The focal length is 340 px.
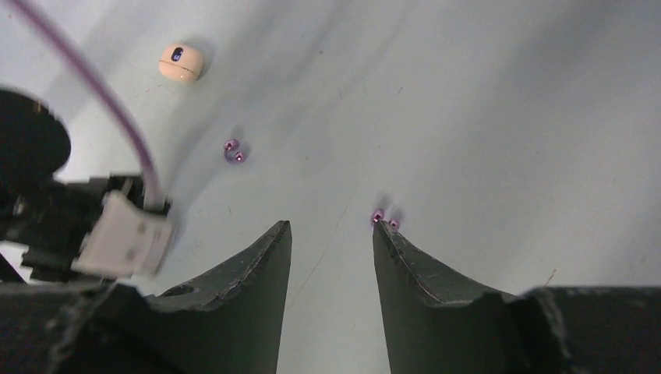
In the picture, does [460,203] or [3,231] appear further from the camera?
[460,203]

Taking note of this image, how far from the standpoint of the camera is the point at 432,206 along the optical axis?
0.345m

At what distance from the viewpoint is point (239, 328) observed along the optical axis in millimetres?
66

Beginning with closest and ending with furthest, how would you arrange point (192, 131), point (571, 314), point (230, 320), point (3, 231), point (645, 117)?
point (571, 314) < point (230, 320) < point (3, 231) < point (645, 117) < point (192, 131)

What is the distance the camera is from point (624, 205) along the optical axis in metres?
0.312

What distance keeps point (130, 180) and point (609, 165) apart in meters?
0.440

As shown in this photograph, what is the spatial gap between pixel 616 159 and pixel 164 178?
48.9 centimetres

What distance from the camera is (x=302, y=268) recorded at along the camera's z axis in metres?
0.362

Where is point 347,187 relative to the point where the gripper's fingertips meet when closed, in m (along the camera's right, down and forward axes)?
(0.016, -0.018, 0.215)

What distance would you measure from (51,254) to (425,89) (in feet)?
1.222

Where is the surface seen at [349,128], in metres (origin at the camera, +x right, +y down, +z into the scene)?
(0.018, -0.066, 0.373)

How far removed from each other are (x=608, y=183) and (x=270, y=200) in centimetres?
34.0

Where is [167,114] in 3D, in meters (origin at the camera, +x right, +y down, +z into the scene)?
(-0.208, -0.093, 0.421)

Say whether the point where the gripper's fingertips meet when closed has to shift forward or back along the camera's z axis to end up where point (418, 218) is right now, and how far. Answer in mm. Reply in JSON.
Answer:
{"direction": "forward", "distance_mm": 197}

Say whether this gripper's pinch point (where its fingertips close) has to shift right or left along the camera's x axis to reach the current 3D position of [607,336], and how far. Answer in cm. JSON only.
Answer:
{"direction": "right", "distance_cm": 2.6}

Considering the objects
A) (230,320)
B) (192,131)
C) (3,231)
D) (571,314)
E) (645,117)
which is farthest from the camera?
(192,131)

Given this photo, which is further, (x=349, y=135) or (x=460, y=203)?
(x=349, y=135)

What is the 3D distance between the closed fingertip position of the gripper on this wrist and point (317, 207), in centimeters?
21.9

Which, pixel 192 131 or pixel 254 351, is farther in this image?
pixel 192 131

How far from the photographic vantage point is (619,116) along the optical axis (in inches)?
12.73

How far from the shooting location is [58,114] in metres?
0.455

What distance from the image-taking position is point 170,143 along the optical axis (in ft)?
1.359

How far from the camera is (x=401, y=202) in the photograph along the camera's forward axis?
351 millimetres

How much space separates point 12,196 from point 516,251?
41.3 centimetres

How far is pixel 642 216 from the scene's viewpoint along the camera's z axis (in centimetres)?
30.8

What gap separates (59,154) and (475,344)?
0.261m

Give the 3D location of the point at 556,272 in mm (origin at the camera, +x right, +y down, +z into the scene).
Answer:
(212, 80, 315)
